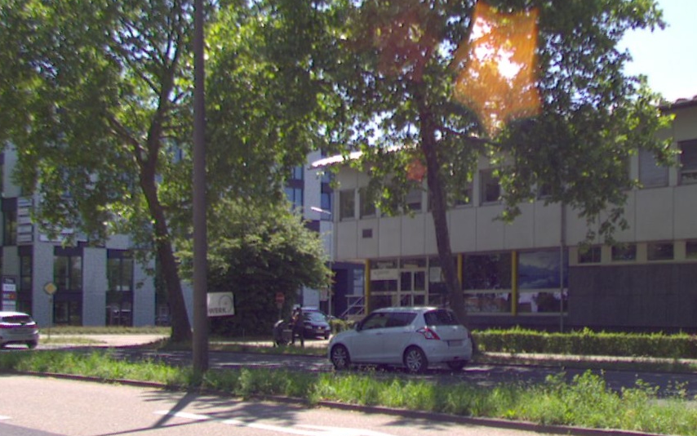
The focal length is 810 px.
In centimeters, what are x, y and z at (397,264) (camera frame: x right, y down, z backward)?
(238, 221, -3919)

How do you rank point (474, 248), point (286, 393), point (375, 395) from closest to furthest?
point (375, 395) → point (286, 393) → point (474, 248)

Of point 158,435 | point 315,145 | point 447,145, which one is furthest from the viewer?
point 315,145

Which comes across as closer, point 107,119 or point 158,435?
point 158,435

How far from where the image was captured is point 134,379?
642 inches

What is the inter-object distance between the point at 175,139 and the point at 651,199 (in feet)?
60.4

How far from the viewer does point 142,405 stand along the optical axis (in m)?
12.9

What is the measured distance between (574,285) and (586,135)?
34.5ft

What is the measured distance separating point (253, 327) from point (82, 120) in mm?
21436

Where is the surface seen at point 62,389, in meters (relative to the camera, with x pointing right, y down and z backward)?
(-5.47, 3.24, -15.99)

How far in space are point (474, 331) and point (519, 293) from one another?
16.5 meters

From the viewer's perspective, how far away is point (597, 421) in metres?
9.01

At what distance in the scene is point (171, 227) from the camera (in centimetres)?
3707

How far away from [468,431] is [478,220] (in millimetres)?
25482

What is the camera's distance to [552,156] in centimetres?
2062

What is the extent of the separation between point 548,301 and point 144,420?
80.4 feet

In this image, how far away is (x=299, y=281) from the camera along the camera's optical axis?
4641cm

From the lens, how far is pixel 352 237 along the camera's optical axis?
40.5 metres

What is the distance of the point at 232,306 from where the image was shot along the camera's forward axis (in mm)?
45200

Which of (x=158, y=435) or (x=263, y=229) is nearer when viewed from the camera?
(x=158, y=435)

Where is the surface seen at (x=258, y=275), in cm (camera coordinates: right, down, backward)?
(-490, 314, -4540)

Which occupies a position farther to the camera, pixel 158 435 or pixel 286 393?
pixel 286 393

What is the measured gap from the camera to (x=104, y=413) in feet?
39.5
